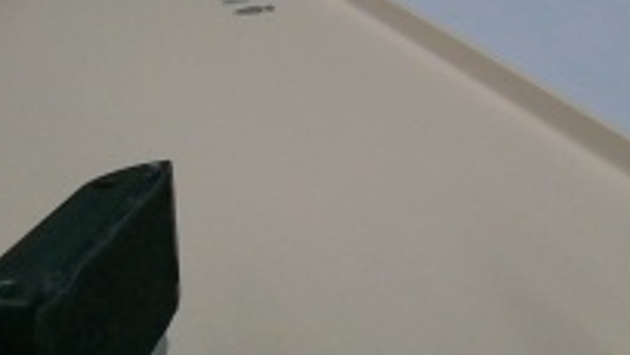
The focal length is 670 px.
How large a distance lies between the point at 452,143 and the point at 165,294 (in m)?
0.187

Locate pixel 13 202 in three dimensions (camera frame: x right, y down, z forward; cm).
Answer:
(-10.5, 0.8, 24.3)

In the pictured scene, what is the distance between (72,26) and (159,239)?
0.910 feet

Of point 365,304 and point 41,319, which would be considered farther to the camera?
point 365,304

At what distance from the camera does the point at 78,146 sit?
26.5 cm

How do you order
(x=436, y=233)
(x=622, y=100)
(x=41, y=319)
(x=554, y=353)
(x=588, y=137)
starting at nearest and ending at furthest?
(x=41, y=319) → (x=554, y=353) → (x=436, y=233) → (x=588, y=137) → (x=622, y=100)

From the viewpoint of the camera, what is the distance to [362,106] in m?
0.279

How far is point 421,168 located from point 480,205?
0.090 ft

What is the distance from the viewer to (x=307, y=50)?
312mm

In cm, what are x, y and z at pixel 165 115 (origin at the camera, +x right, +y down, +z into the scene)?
(-6.0, -2.5, 27.8)

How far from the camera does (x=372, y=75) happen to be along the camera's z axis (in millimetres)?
295

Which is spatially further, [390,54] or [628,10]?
[628,10]

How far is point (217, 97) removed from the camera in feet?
0.941

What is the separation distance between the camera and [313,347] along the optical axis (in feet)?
0.638

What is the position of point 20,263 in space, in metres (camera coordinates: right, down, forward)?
(-0.030, 0.009, 0.071)

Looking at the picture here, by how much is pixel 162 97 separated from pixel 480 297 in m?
0.158

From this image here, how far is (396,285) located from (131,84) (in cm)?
15.3

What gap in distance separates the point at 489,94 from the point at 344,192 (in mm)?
86

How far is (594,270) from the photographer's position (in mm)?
211

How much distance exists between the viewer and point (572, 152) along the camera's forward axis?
0.829ft

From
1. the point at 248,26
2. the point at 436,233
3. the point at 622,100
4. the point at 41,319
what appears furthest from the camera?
the point at 248,26

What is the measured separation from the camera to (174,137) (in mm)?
268

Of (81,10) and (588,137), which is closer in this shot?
(588,137)
